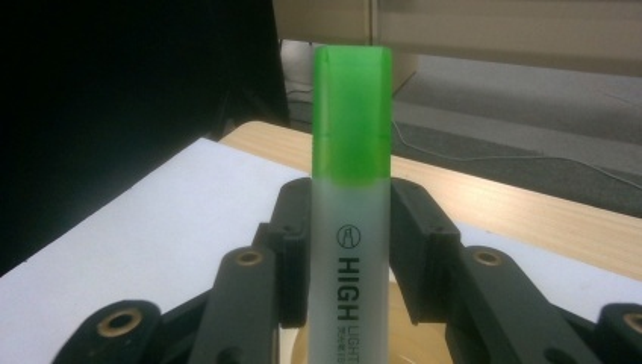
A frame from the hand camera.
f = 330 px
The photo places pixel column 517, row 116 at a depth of 166 cm.
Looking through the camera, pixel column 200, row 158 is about 45 cm away.
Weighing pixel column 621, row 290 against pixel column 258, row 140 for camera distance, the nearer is pixel column 621, row 290.
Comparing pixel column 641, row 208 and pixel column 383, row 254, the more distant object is pixel column 641, row 208.
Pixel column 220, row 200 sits 38 cm from the camera.
